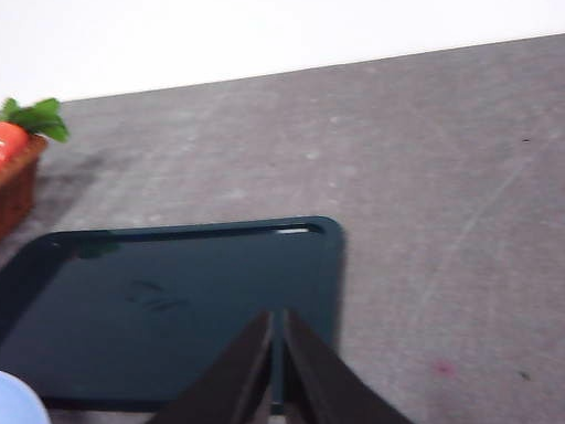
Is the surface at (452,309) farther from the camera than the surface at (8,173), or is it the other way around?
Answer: The surface at (8,173)
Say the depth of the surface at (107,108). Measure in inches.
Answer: 28.7 inches
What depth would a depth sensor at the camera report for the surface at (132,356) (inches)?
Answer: 11.6 inches
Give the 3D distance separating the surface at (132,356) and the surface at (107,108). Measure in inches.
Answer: 20.6 inches
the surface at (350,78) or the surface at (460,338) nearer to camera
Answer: The surface at (460,338)
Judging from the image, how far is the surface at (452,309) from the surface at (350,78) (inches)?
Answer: 16.8 inches
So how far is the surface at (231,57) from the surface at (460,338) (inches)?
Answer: 21.8 inches
